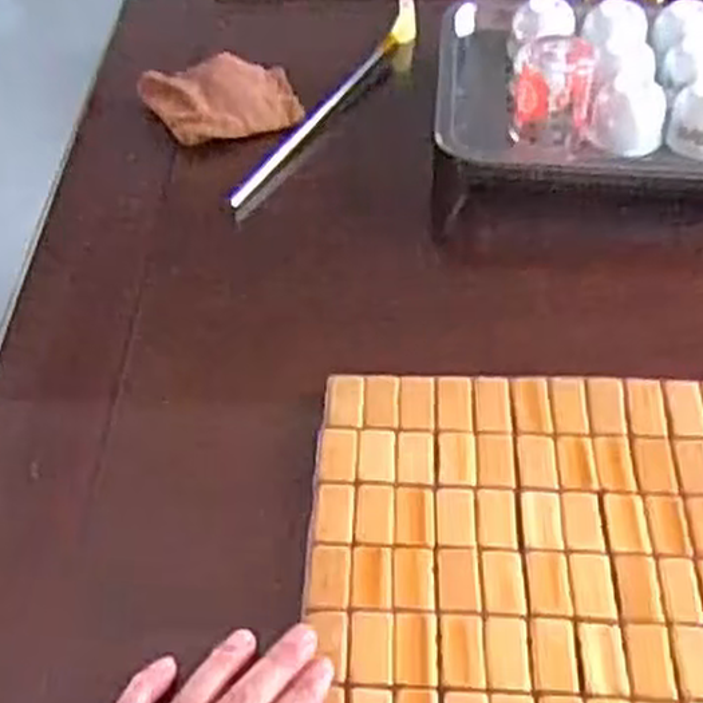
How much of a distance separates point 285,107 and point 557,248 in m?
0.248

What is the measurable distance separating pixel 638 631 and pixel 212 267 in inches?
14.70

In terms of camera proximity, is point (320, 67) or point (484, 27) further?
point (320, 67)

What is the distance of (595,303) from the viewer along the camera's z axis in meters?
0.810

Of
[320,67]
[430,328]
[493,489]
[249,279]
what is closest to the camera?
[493,489]

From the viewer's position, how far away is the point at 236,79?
85.6 centimetres

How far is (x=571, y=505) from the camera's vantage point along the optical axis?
558 mm

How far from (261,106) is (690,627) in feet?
1.714

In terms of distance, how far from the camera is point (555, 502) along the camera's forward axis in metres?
0.560

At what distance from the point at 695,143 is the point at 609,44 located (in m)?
0.111

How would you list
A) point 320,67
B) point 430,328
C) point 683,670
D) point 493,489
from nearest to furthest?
point 683,670
point 493,489
point 430,328
point 320,67

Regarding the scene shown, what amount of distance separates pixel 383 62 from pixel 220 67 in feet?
0.466

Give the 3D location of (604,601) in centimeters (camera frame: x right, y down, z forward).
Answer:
(12.6, 12.5, 51.8)

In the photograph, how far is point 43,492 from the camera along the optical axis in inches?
22.61

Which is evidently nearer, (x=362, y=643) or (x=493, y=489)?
(x=362, y=643)

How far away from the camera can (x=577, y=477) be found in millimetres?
570

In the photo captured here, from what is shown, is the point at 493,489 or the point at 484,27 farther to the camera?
the point at 484,27

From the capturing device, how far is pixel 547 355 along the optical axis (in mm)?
814

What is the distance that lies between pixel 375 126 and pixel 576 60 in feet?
0.554

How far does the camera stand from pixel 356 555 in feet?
1.766

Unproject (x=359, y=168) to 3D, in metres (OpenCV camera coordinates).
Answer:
(0.006, -0.145, 0.801)

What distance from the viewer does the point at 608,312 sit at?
810mm

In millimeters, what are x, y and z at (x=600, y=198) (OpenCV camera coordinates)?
(192, -118, 788)
